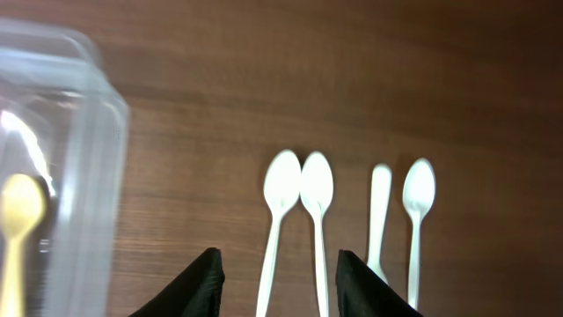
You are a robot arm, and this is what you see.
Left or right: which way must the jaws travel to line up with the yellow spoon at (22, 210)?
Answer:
Left
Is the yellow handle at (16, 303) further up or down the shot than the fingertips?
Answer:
Down
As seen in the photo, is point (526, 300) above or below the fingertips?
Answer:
Below
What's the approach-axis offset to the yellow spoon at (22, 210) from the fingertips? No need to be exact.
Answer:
Roughly 13 centimeters
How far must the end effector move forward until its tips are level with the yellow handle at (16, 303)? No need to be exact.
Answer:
Roughly 9 centimeters
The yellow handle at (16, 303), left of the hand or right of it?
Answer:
Left
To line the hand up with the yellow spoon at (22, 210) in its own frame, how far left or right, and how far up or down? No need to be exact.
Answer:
Left by 23 centimeters and down by 7 centimeters
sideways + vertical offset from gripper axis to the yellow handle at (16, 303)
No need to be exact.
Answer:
Left by 22 centimeters and down by 14 centimeters
